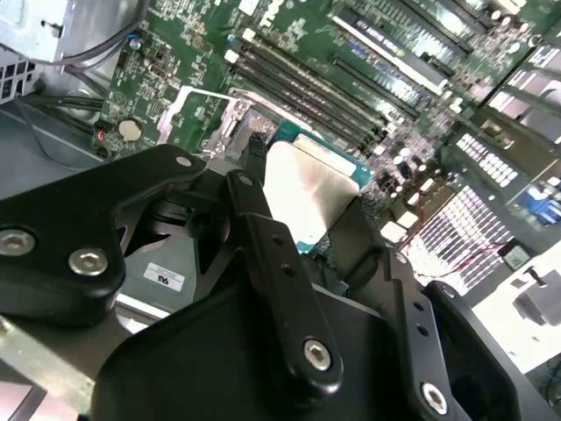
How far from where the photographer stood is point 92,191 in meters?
0.079

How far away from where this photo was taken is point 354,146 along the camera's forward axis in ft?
1.065

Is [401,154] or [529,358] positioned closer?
[401,154]

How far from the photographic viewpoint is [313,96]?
302mm

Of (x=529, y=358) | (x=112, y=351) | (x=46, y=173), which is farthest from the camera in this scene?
(x=529, y=358)

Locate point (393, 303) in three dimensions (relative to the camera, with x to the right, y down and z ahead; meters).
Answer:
(0.030, 0.025, 0.092)

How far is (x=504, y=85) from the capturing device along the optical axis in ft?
0.952

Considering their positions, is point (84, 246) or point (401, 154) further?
point (401, 154)

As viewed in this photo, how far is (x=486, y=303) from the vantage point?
0.221 meters

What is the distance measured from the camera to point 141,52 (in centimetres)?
28.8

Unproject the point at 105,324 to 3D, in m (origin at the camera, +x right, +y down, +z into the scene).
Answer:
(-0.033, 0.022, 0.065)

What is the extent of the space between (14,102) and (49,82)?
3.6 cm

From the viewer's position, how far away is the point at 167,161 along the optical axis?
0.335 ft

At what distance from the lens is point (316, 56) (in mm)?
286

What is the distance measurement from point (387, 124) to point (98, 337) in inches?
11.40

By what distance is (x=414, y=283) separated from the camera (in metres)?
0.106

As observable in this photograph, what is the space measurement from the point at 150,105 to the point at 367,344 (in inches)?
11.66

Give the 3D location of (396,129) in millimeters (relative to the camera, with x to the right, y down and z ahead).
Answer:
(107, -72, 315)

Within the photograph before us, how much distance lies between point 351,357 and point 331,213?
86 millimetres

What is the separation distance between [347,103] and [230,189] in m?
0.232

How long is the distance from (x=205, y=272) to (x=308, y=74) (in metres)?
0.236

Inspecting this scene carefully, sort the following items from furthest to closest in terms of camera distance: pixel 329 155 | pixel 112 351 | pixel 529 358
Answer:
1. pixel 529 358
2. pixel 329 155
3. pixel 112 351

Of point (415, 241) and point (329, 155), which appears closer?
point (329, 155)
